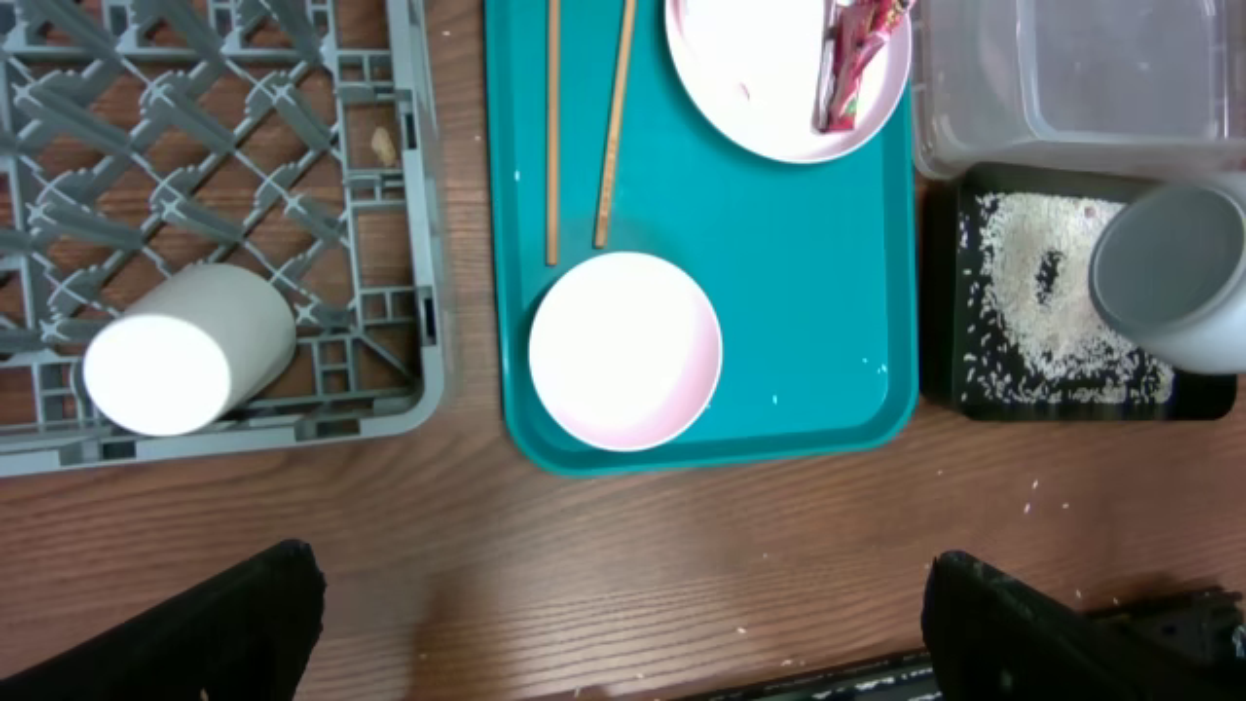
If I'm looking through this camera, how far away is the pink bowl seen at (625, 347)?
The camera sees the pink bowl seen at (625, 347) at a depth of 41.2 centimeters.
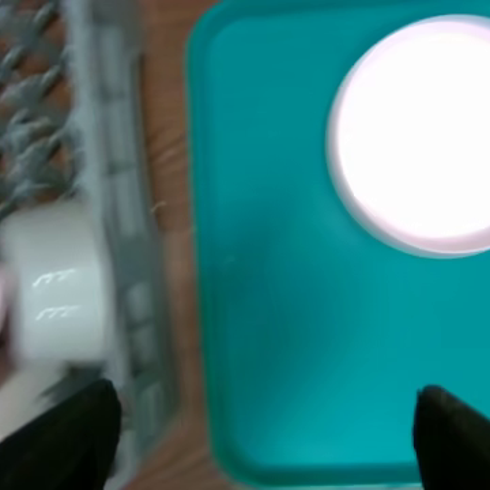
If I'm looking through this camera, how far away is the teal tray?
The camera sees the teal tray at a depth of 37.4 centimeters.
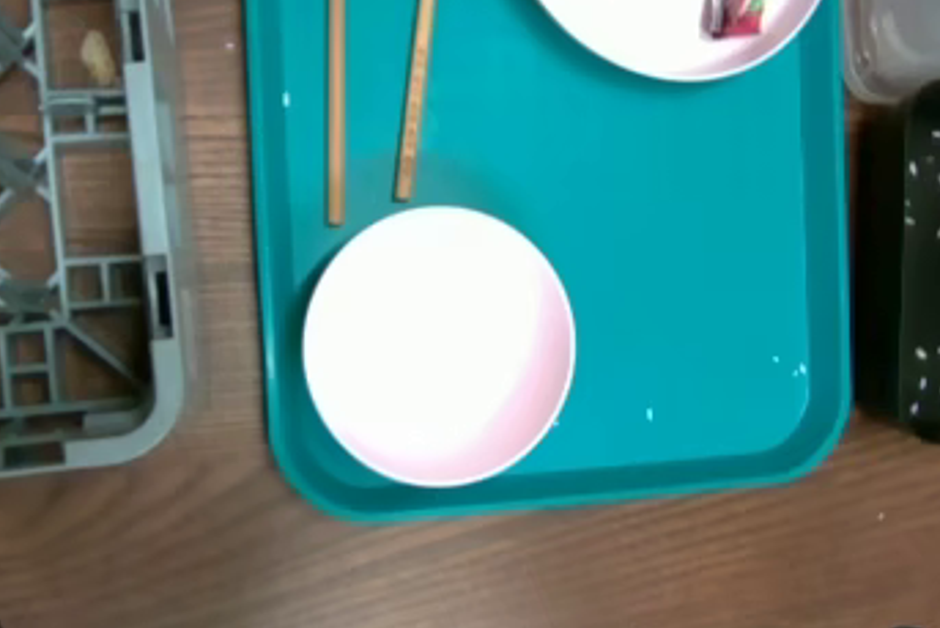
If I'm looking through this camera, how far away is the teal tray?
The camera sees the teal tray at a depth of 45.6 centimeters.
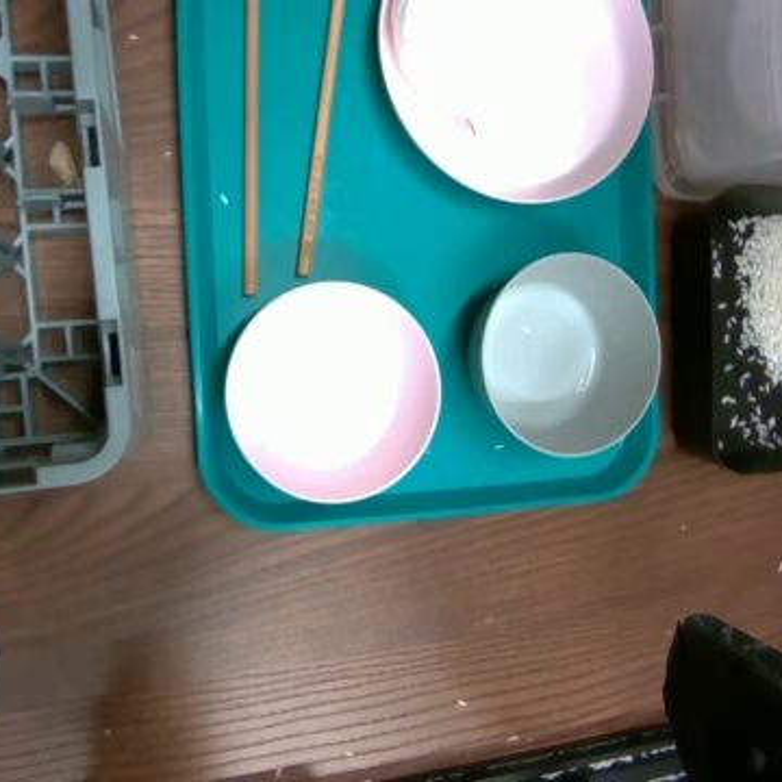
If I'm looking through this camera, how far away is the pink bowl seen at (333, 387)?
The camera sees the pink bowl seen at (333, 387) at a depth of 41.2 centimeters.
